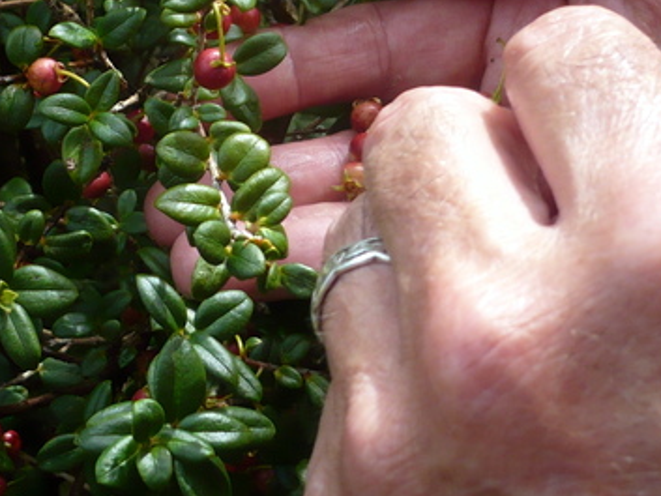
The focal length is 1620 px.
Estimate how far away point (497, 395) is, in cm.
23.7
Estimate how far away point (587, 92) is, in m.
0.254
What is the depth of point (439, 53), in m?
0.365
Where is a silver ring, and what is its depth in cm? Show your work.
Pixel: (341, 268)
Edge pixels: (311, 326), (377, 236)
Size in the image = sqrt((377 - 311)^2 + (326 - 236)^2) = 112 px
Physical size ≈ 1.9 cm
Depth = focal length * physical size / size in the image = 1620 * 1.9 / 112 = 27.5 cm
